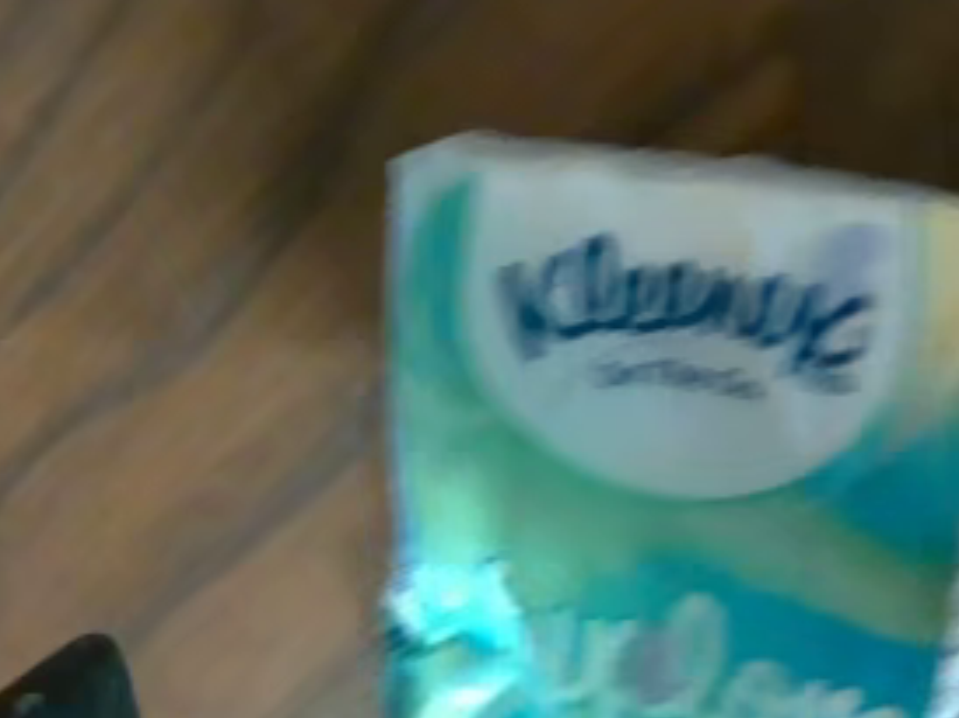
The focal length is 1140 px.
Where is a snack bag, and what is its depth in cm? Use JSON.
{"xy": [694, 330], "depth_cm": 9.1}
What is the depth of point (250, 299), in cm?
12.8
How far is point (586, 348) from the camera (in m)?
0.094
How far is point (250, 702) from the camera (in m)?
0.138
